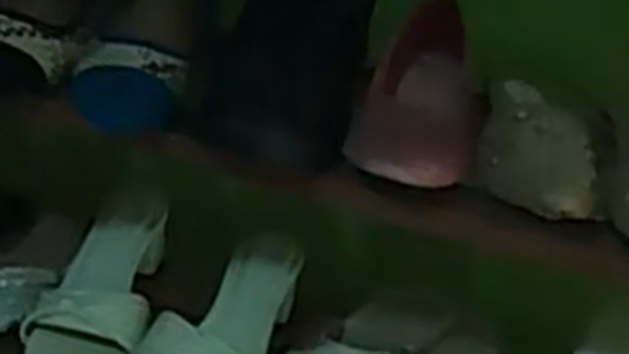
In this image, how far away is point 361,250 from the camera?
4.070 feet

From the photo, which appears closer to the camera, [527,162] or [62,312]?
[527,162]

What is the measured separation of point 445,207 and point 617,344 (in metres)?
0.250

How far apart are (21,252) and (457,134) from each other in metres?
0.446

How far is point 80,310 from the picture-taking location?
0.959 metres

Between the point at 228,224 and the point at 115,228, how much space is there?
0.122m

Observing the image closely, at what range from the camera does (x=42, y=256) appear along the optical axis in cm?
110.2

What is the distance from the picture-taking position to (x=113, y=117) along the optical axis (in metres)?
0.807

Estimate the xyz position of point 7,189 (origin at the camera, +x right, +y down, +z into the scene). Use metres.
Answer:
(-0.276, 0.011, 1.105)

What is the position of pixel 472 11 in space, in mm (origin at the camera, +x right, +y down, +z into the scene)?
(134, -142, 1086)

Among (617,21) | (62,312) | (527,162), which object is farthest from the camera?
(617,21)

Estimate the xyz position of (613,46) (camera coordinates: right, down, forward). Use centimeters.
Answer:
(24.3, -10.7, 104.9)

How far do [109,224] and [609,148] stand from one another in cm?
43.9

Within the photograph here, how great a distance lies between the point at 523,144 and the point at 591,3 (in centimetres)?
31.0

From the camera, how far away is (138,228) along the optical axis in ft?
3.499

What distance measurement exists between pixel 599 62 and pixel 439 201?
0.313 meters

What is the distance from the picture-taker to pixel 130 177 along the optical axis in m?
1.102

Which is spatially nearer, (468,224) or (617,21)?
(468,224)

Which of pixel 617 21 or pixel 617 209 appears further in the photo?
pixel 617 21

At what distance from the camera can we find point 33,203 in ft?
3.655

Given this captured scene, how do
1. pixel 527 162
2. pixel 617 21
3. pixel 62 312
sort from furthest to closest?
pixel 617 21 > pixel 62 312 > pixel 527 162

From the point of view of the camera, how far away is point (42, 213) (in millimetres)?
1115

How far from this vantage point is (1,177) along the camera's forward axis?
3.608 ft
